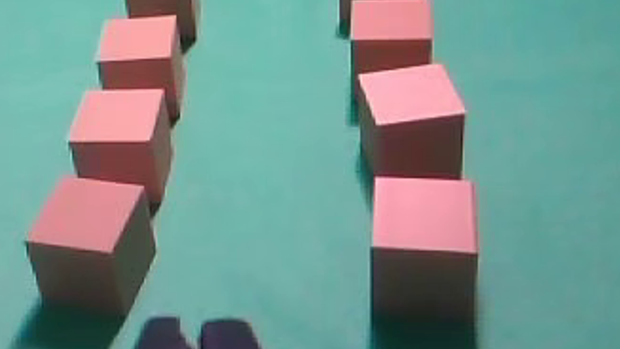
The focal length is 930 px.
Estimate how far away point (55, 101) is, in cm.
38.1
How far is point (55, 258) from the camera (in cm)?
28.4
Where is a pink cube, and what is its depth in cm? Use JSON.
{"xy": [91, 249], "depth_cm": 27.7}
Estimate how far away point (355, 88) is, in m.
0.36
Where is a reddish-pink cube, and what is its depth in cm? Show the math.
Pixel: (139, 50)
Edges: (100, 73), (183, 67)
Size in pixels = sqrt((183 - 100)^2 + (73 - 67)^2) = 83 px
True size ≈ 3.3 cm
Depth = focal length * true size / size in pixels = 930 * 3.3 / 83 = 37.0 cm
